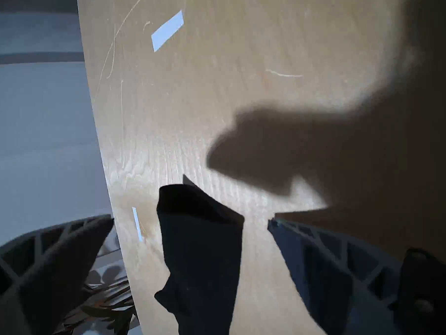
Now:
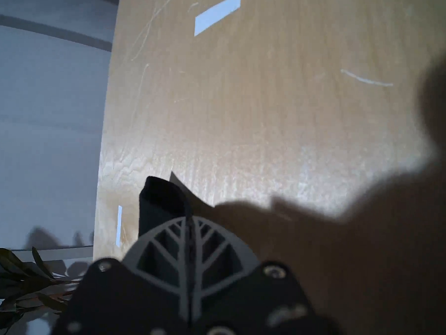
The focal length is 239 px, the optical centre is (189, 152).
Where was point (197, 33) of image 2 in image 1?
[155, 49]
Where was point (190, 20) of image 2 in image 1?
[147, 38]
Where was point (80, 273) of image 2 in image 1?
[115, 276]
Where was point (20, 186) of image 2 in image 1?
[35, 213]
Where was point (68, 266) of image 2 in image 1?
[101, 273]
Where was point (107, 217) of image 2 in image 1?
[125, 219]
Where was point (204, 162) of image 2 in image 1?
[189, 156]
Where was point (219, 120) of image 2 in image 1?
[191, 121]
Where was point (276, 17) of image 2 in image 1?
[212, 30]
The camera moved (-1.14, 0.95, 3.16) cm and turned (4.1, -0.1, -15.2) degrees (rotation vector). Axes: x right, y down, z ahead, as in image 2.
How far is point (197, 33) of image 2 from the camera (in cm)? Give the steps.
Same point in image 1: (155, 49)
Lens distortion: small
With the camera's turn undone = (155, 49) rotated by (-4.1, 0.1, 15.2) degrees = (182, 64)
Parallax in y = 64 − 33 = 31 px
Pixels from centre = 64 − 152 = -88 px
Depth = (focal length × move down − pixels from centre × move ahead) ÷ parallax = (239 × 0.95 − (-88) × 3.16) ÷ 31 = (227.05 − (-278.08)) ÷ 31 = 505.13 ÷ 31 = 16.3 cm
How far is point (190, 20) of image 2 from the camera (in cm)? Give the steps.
Same point in image 1: (147, 38)
Lens distortion: small
With the camera's turn undone = (147, 38) rotated by (-4.1, 0.1, 15.2) degrees = (177, 52)
Parallax in y = 52 − 20 = 32 px
Pixels from centre = 52 − 152 = -100 px
Depth = (focal length × move down − pixels from centre × move ahead) ÷ parallax = (239 × 0.95 − (-100) × 3.16) ÷ 32 = (227.05 − (-316)) ÷ 32 = 543.05 ÷ 32 = 17.0 cm
